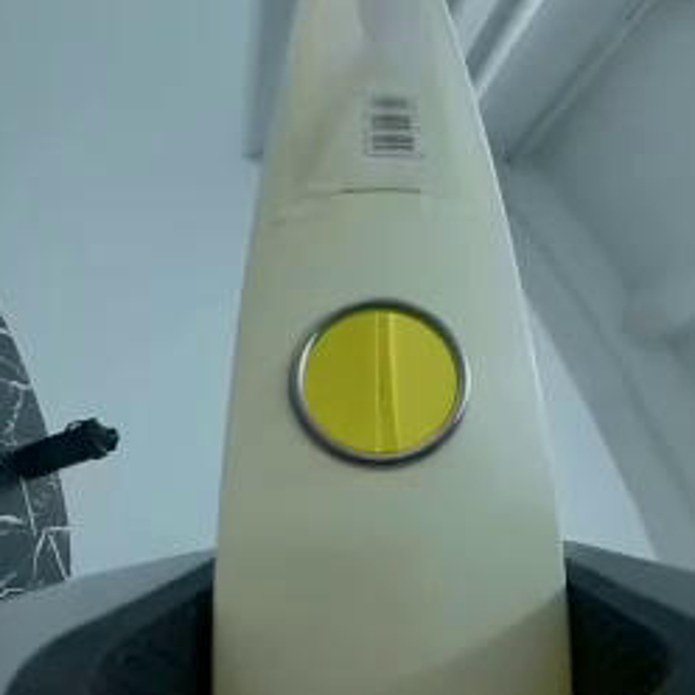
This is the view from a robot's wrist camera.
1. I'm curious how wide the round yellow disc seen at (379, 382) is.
4.3 cm.
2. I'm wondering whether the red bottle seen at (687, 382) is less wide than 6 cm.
Not in this picture.
